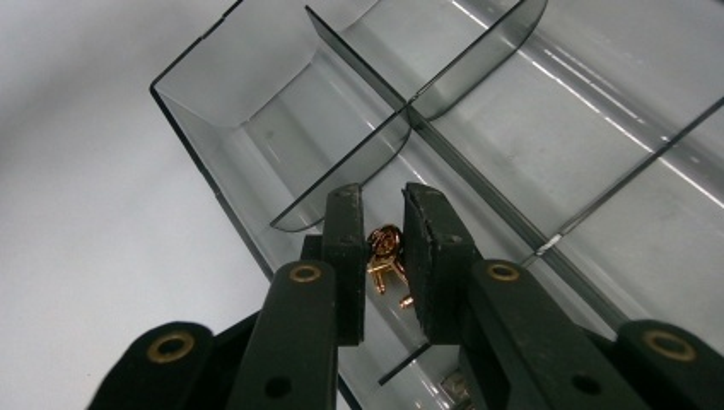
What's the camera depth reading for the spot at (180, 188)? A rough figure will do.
approx. 17 centimeters
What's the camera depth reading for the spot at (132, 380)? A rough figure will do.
approx. 5 centimeters
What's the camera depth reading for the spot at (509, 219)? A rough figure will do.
approx. 12 centimeters
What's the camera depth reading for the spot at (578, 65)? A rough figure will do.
approx. 13 centimeters
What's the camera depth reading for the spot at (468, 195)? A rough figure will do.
approx. 13 centimeters
